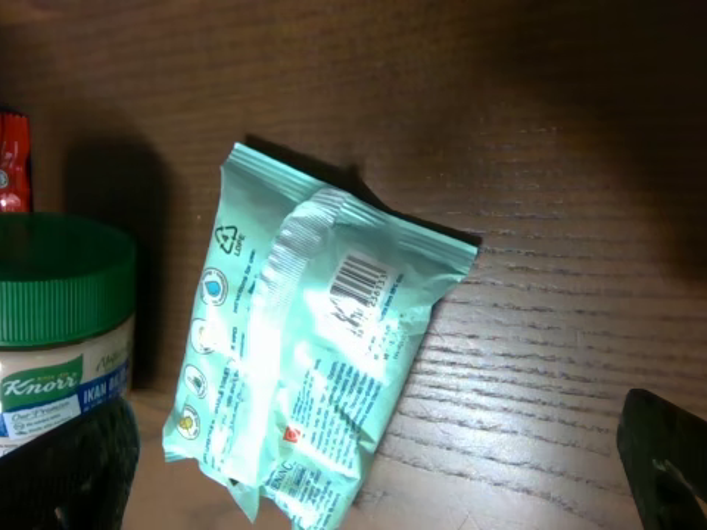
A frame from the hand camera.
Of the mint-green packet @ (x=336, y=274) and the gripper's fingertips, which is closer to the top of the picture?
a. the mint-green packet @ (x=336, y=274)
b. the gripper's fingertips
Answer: a.
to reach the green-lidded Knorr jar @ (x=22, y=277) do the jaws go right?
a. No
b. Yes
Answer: a.
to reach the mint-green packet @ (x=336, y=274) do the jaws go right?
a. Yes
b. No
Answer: b.
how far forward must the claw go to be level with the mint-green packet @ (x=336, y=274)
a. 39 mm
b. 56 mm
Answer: b.
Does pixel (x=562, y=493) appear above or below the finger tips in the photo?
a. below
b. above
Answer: a.
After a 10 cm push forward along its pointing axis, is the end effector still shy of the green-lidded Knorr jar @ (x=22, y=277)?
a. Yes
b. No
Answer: b.
